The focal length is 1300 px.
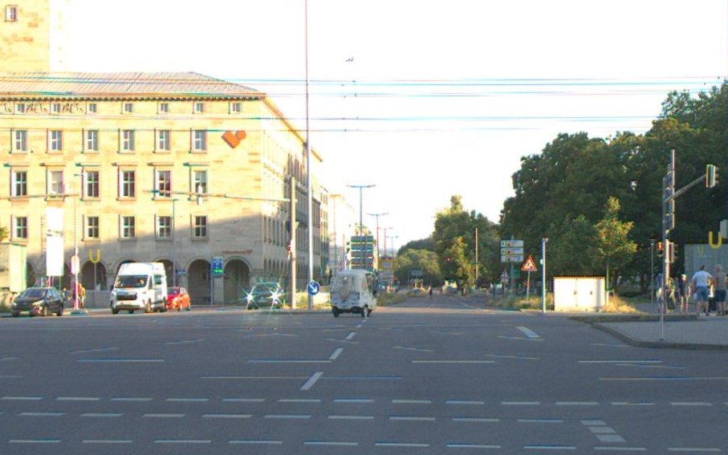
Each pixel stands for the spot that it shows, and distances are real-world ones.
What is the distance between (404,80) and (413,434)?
78.9ft

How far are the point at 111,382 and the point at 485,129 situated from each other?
22.1 meters

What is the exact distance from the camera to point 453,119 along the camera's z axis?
36340mm

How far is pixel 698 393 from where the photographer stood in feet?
55.6

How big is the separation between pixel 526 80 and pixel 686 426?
76.4 feet

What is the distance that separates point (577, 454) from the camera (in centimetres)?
1155

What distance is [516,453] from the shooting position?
455 inches

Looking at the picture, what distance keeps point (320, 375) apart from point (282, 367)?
177 centimetres

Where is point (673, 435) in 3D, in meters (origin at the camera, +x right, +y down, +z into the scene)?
(3.14, 2.01, 12.89)

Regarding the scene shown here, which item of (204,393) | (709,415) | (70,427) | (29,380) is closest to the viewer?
(70,427)

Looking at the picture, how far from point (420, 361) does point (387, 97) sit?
17.2 meters

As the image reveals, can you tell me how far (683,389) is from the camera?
57.3 feet

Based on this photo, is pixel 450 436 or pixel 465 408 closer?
pixel 450 436

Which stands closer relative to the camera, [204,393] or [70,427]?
[70,427]

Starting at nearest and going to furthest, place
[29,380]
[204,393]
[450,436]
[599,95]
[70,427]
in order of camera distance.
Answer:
1. [450,436]
2. [70,427]
3. [204,393]
4. [29,380]
5. [599,95]

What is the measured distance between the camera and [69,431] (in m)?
13.2

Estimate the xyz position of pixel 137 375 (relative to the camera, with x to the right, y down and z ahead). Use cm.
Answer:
(-343, 216, 1993)

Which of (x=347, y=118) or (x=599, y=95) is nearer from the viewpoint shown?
(x=347, y=118)

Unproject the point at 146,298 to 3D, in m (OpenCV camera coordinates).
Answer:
(-11.67, 3.68, 70.73)

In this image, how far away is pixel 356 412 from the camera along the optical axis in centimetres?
1493

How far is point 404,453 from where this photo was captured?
11496mm

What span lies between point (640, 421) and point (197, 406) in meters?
5.26

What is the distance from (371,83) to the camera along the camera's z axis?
118ft
